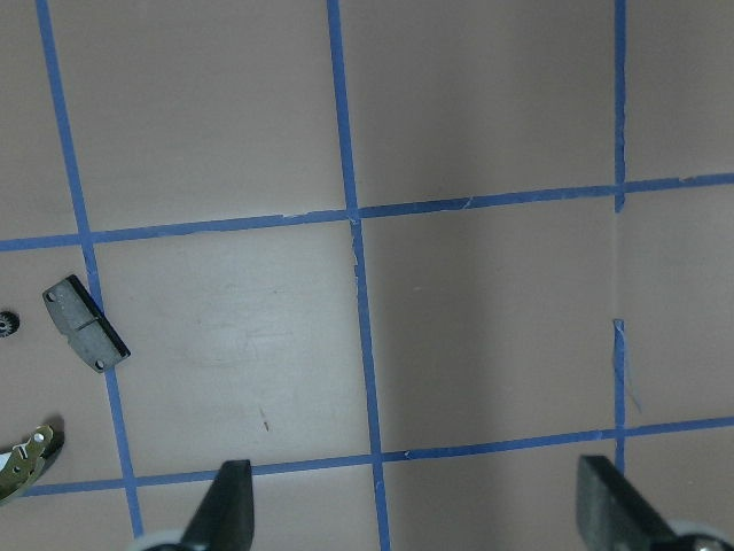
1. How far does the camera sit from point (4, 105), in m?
roughly 0.452 m
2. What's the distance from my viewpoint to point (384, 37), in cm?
roughly 45.3 cm
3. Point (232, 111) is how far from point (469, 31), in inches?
roughly 8.5 in
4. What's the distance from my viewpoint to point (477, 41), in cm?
roughly 45.6 cm
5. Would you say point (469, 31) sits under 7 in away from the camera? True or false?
false
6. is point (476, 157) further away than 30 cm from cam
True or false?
true
